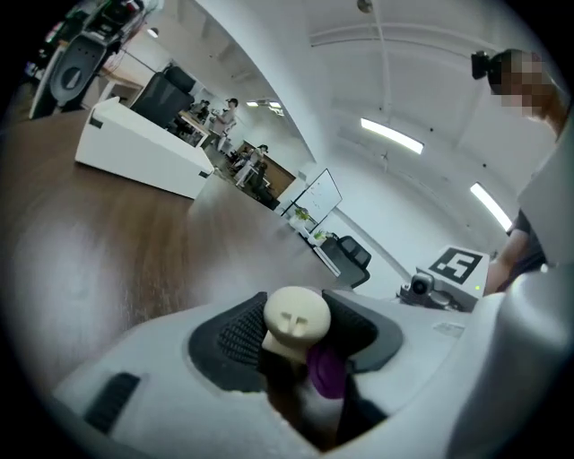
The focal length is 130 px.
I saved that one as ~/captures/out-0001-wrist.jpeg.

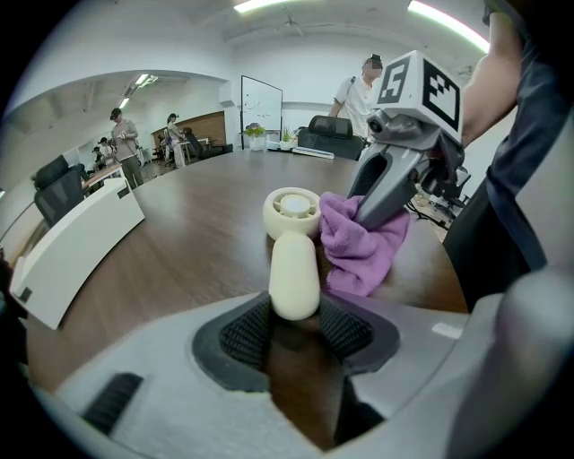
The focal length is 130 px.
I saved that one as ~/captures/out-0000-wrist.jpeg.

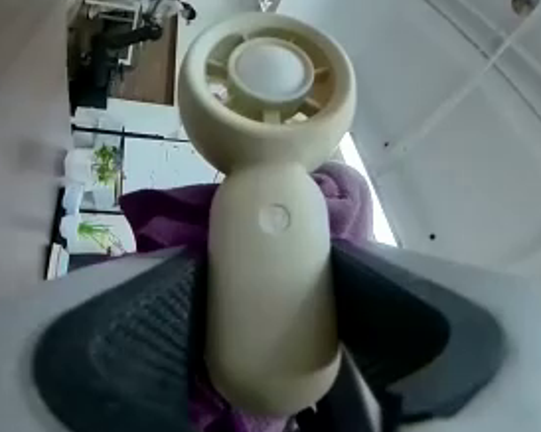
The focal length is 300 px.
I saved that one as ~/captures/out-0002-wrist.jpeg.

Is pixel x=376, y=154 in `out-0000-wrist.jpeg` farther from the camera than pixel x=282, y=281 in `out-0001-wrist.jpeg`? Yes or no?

no

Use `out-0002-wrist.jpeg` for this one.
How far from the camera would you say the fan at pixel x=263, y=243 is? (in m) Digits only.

0.10

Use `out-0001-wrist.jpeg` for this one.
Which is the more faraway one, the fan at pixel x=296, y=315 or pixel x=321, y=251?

pixel x=321, y=251

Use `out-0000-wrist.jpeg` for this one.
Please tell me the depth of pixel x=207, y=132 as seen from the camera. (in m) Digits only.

3.07

